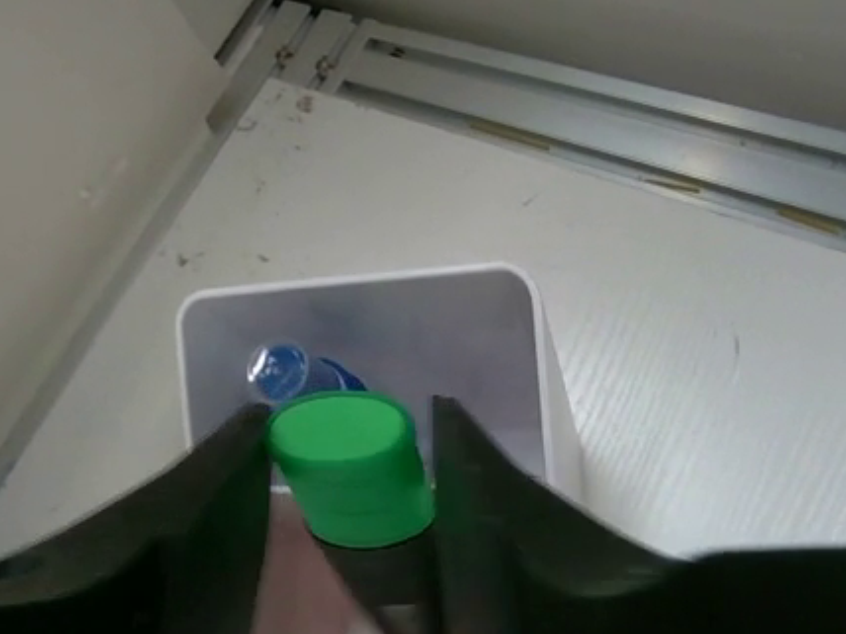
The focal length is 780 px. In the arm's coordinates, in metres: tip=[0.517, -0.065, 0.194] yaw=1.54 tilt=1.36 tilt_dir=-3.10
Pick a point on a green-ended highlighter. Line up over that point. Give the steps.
Green-ended highlighter: at (342, 467)
Spot straight below the gripper: (351, 418)
Error right in the picture ≈ 0.003 m
Error up in the picture ≈ -0.013 m
Picture right, in the arm's axes = (cos(yaw), sin(yaw)) = (cos(1.54), sin(1.54)) = (0.031, 1.000)
Picture up, in the arm's axes = (-sin(yaw), cos(yaw)) = (-1.000, 0.031)
Move = error right × picture right + error up × picture up = 0.003 × (0.031, 1.000) + (-0.013) × (-1.000, 0.031) = (0.013, 0.003) m
New position = tip + move = (0.517, -0.065) + (0.013, 0.003) = (0.530, -0.062) m
Distance to move = √(0.013² + 0.003²) = 0.013 m
Lined up before moving (within 0.02 m)? 0.013 < 0.02, so yes
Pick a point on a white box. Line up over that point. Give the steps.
White box: at (534, 356)
Spot straight below the gripper: (351, 418)
Error right in the picture ≈ 0.028 m
Error up in the picture ≈ 0.029 m
Picture right, in the arm's axes = (cos(yaw), sin(yaw)) = (cos(1.54), sin(1.54)) = (0.031, 1.000)
Picture up, in the arm's axes = (-sin(yaw), cos(yaw)) = (-1.000, 0.031)
Move = error right × picture right + error up × picture up = 0.028 × (0.031, 1.000) + 0.029 × (-1.000, 0.031) = (-0.028, 0.029) m
New position = tip + move = (0.517, -0.065) + (-0.028, 0.029) = (0.489, -0.036) m
Distance to move = √((-0.028)² + 0.029²) = 0.040 m
Lined up before moving (within 0.02 m)? 0.040 ≥ 0.02, so no
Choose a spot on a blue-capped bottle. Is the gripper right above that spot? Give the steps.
Blue-capped bottle: at (277, 368)
Spot straight below the gripper: (351, 418)
Error right in the picture ≈ -0.030 m
Error up in the picture ≈ 0.025 m
Picture right, in the arm's axes = (cos(yaw), sin(yaw)) = (cos(1.54), sin(1.54)) = (0.031, 1.000)
Picture up, in the arm's axes = (-sin(yaw), cos(yaw)) = (-1.000, 0.031)
Move = error right × picture right + error up × picture up = -0.030 × (0.031, 1.000) + 0.025 × (-1.000, 0.031) = (-0.026, -0.029) m
New position = tip + move = (0.517, -0.065) + (-0.026, -0.029) = (0.491, -0.094) m
Distance to move = √((-0.026)² + (-0.029)²) = 0.039 m
Lined up (within 0.02 m)? 0.039 ≥ 0.02, so no
